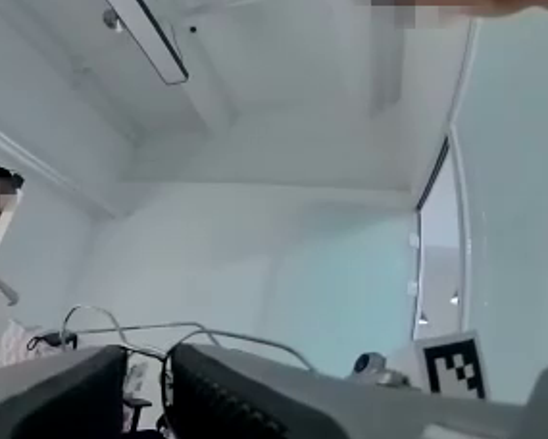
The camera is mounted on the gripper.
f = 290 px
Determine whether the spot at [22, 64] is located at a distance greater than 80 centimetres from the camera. Yes.
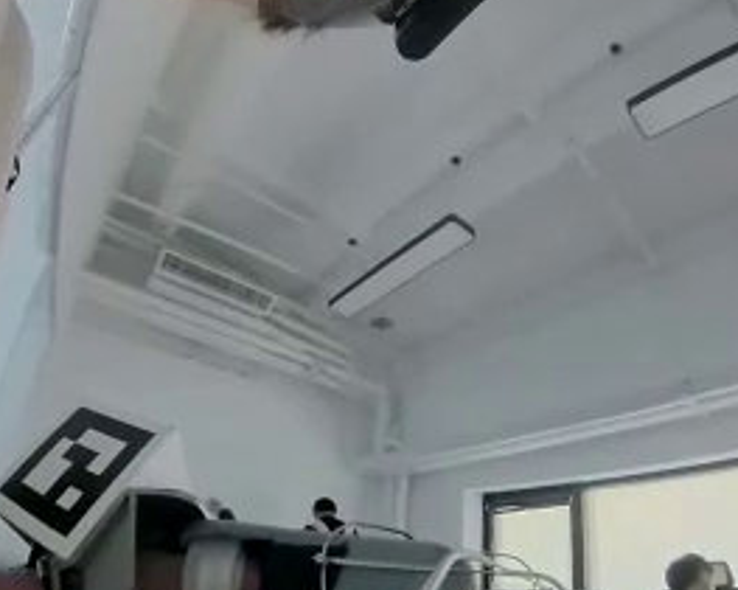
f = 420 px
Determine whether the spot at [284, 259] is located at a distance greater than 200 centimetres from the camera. Yes.
